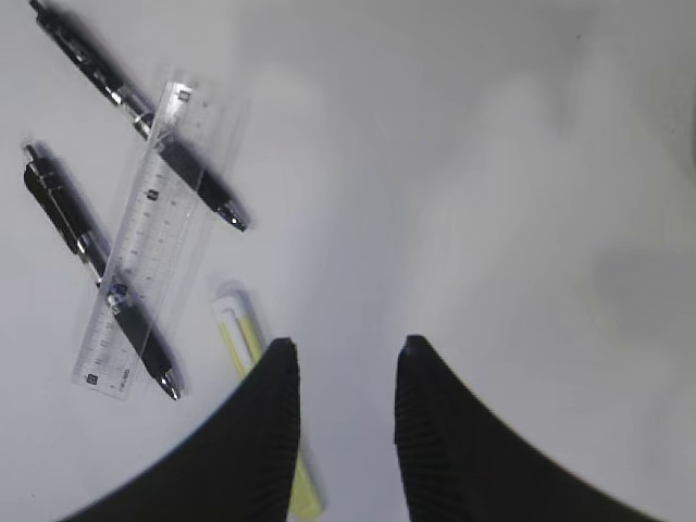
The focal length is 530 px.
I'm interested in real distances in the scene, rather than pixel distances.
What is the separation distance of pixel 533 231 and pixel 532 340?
0.184 ft

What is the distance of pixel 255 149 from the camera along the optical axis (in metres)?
0.27

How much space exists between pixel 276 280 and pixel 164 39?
130 mm

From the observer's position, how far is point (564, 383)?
0.899 feet

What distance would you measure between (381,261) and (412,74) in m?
0.09

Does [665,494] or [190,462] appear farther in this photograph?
[665,494]

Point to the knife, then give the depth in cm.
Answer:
(245, 332), 26.7 cm

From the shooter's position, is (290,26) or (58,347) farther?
(58,347)

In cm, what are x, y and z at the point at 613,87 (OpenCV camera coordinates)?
(12.6, -7.3, 25.6)

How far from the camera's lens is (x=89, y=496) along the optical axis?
0.30 m

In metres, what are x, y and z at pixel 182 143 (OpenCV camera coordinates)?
(-0.083, -0.048, 0.264)

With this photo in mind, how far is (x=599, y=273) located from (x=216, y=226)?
0.634 feet

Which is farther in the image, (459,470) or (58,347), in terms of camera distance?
(58,347)

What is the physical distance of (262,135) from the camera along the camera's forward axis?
0.27 metres

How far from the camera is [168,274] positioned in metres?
0.27

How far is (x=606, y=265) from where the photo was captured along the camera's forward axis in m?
0.27

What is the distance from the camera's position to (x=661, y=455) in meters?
0.28

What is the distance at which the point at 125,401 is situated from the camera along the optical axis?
11.28 inches

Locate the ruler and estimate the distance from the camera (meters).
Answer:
(143, 240), 0.267 meters
